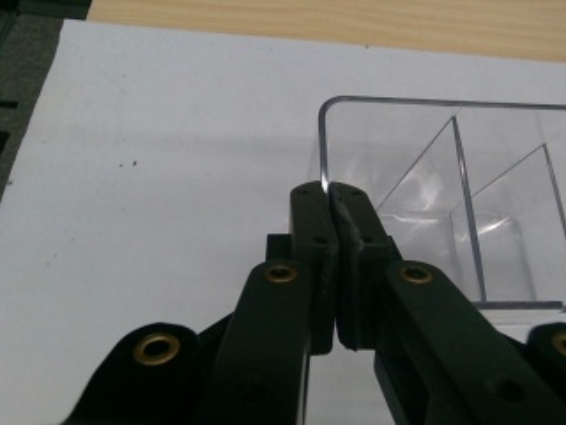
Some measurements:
Q: Work out how far point [292, 183] is from the camera's viewpoint.
A: Its depth is about 217 millimetres.
Q: How long would a straight line from point [282, 181] to point [473, 85] be?
A: Estimated: 145 millimetres.
Q: distance from camera to point [273, 369]?
A: It's 54 millimetres away.
Q: What is the true 3D distance from point [405, 370] to point [273, 369]?
A: Best guess: 31 millimetres.
Q: What's the distance to point [405, 370] from the camera position?
A: 71 millimetres, roughly.
Q: Please report the distance between the lens and point [473, 85].
A: Maybe 247 millimetres.
Q: Give me the depth of point [282, 181].
A: Somewhere near 217 millimetres.
Q: What is the distance between the camera and point [368, 75]?
A: It's roughly 247 millimetres from the lens.
